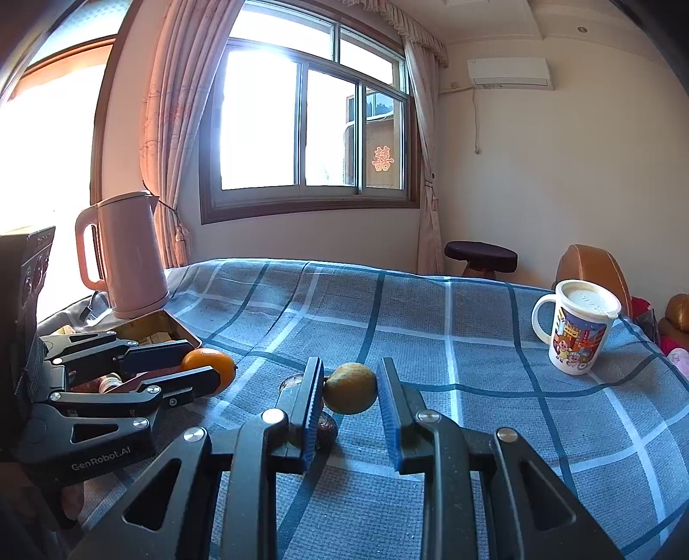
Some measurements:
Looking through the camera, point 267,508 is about 0.05 metres away.
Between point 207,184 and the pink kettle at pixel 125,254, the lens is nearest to the pink kettle at pixel 125,254.
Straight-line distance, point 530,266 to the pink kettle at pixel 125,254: 2.57 metres.
